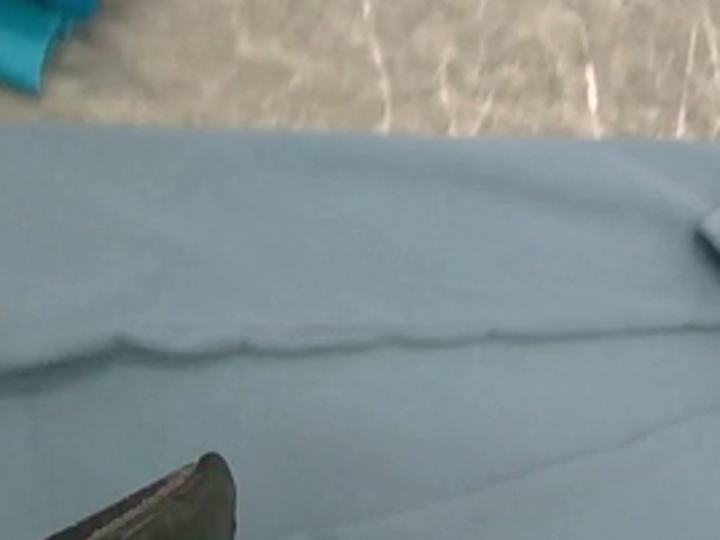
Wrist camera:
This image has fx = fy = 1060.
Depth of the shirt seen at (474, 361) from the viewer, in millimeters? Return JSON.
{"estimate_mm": 476}
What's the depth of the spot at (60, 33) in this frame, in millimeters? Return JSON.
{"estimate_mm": 467}
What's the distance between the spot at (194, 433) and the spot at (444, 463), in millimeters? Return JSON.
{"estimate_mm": 105}
